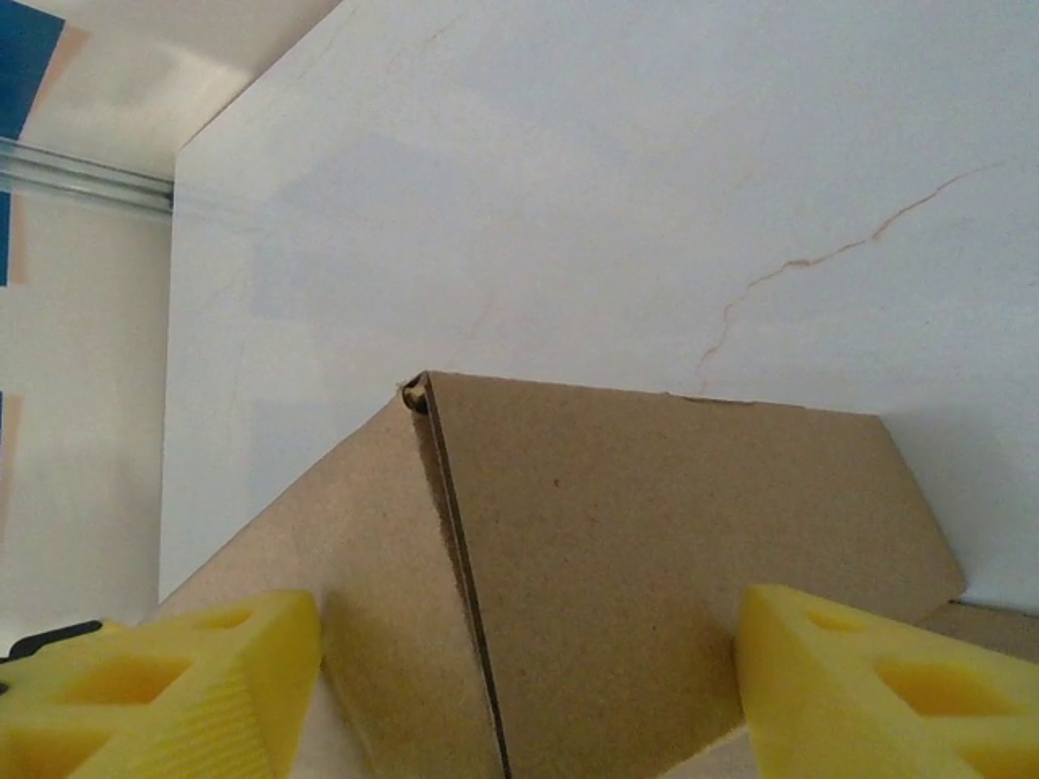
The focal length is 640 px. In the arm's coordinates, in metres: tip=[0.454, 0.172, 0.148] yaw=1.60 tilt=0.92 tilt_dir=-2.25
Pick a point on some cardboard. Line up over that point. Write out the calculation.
Cardboard: pixel (528, 559)
Going straight down, the gripper lands at: (525, 617)
Error right in the picture ~ 0.010 m
Error up in the picture ~ 0.012 m
Picture right, in the arm's axes = (cos(yaw), sin(yaw)) = (cos(1.60), sin(1.60)) = (-0.029, 1.000)
Picture up, in the arm's axes = (-sin(yaw), cos(yaw)) = (-1.000, -0.029)
Move = error right * picture right + error up * picture up = 0.010 * (-0.029, 1.000) + 0.012 * (-1.000, -0.029) = (-0.012, 0.010) m
Goal = tip + move = (0.454, 0.172) + (-0.012, 0.010) = (0.442, 0.182) m
Distance to move = sqrt((-0.012)**2 + 0.010**2) = 0.016 m
Lined up before the move (within 0.02 m)? 0.016 < 0.02, so yes
